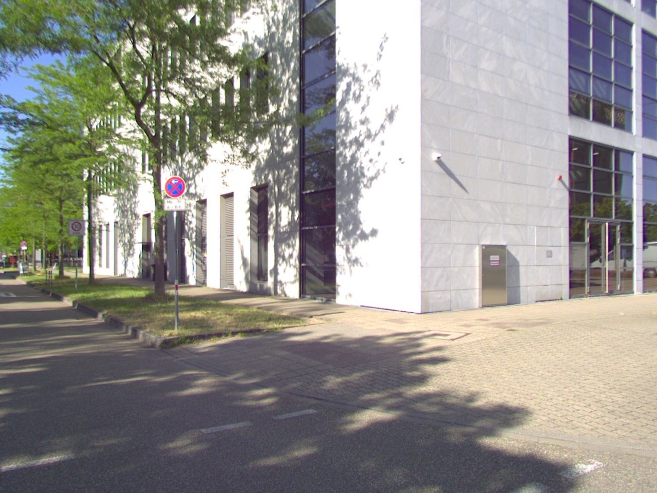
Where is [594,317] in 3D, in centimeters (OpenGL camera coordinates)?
(581, -152, -1123)

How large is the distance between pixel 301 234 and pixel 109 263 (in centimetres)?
2918

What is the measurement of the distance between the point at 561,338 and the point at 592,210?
32597mm

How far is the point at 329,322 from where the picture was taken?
11.2 m

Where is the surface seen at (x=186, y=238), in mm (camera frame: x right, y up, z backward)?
(-7602, 399, -25657)

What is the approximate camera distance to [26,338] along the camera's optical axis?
945 centimetres

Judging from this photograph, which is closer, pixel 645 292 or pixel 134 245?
pixel 645 292

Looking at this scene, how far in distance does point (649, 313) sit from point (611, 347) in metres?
5.70

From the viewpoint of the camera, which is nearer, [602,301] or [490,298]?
[490,298]

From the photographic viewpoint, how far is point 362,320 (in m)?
11.3

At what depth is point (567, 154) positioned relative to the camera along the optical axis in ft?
54.2

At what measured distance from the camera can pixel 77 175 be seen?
69.5 feet

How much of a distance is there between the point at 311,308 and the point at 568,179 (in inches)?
369

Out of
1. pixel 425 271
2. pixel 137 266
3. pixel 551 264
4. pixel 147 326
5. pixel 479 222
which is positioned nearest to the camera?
pixel 147 326

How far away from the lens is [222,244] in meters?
22.3

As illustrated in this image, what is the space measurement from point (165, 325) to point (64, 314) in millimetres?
5870

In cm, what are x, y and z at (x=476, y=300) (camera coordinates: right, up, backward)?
(395, -142, -1357)

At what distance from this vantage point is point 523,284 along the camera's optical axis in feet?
48.9

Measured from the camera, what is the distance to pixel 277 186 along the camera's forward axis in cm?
1806

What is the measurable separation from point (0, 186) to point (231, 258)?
31031 millimetres

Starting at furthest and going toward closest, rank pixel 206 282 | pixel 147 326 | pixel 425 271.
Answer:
pixel 206 282 > pixel 425 271 > pixel 147 326

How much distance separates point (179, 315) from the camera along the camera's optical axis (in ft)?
39.7
